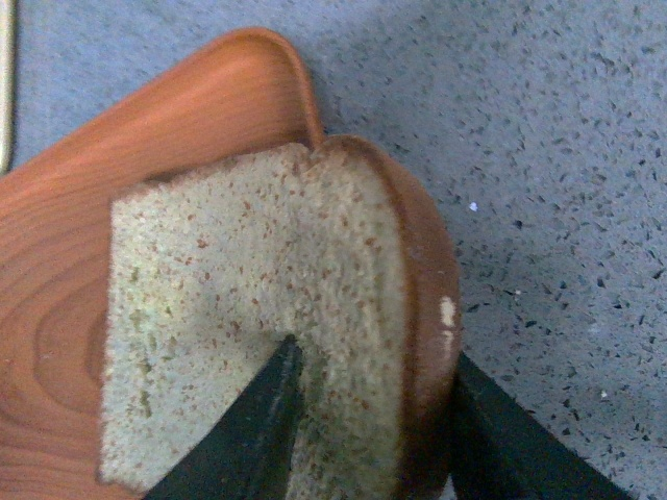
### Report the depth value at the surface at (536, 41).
12.3 cm, roughly.

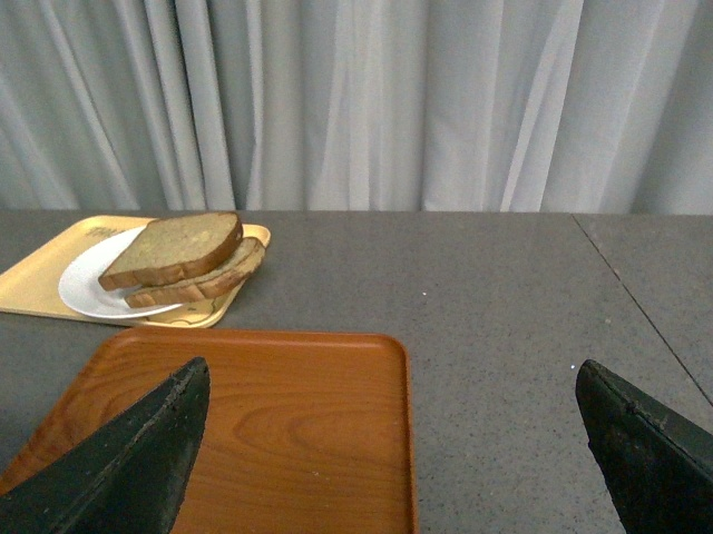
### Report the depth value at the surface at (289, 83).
61.2 cm, roughly.

